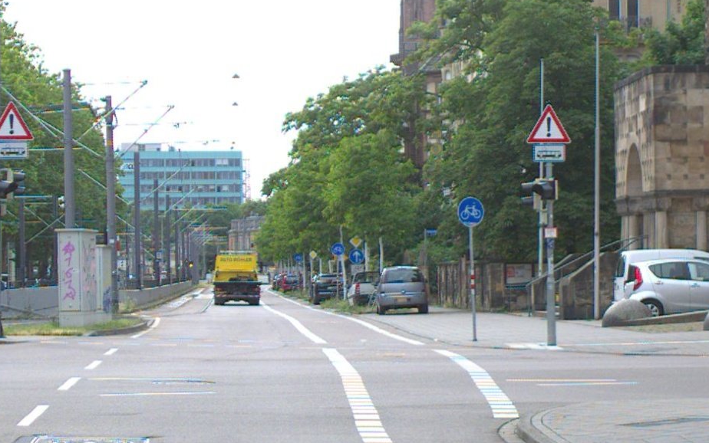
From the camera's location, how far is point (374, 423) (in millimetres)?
25365

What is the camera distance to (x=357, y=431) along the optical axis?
2443 centimetres

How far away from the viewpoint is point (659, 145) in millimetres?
76603

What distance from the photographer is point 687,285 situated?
211ft

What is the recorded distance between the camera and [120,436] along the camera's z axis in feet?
76.7

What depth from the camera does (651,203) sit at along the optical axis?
77.4m

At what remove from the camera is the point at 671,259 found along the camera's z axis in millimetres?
64695

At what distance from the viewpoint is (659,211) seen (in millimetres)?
77660
